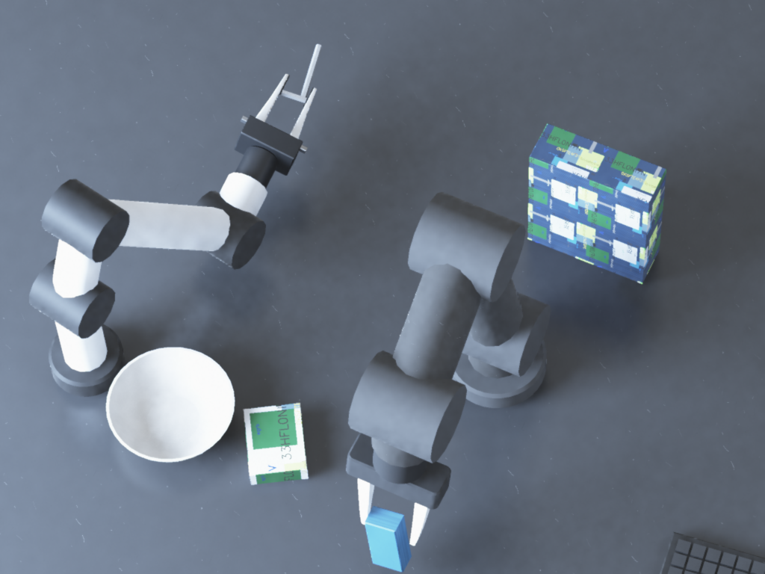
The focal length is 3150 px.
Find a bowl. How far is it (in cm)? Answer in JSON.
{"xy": [170, 404], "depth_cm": 397.6}
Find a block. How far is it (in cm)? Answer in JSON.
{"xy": [388, 539], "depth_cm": 376.9}
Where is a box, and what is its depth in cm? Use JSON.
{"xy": [275, 444], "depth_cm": 391.8}
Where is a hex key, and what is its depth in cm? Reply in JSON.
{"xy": [308, 78], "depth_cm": 411.0}
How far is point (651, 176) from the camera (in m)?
3.887
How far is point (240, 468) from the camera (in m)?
3.934
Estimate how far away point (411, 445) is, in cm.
353.1
